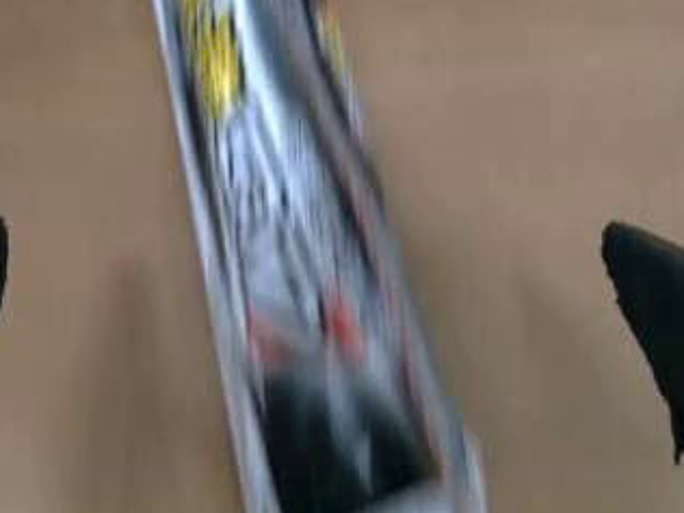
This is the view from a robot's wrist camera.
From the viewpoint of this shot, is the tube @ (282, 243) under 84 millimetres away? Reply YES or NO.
NO

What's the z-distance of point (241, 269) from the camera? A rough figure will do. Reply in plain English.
161 millimetres.

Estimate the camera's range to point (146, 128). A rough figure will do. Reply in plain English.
The camera is 212 millimetres from point (146, 128).

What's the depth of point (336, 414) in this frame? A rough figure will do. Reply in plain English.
154 millimetres.

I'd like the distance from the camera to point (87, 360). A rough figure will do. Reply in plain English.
Close to 189 millimetres.

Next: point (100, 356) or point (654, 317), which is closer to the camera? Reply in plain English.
That would be point (654, 317).

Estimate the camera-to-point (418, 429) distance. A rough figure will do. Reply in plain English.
Close to 159 millimetres.

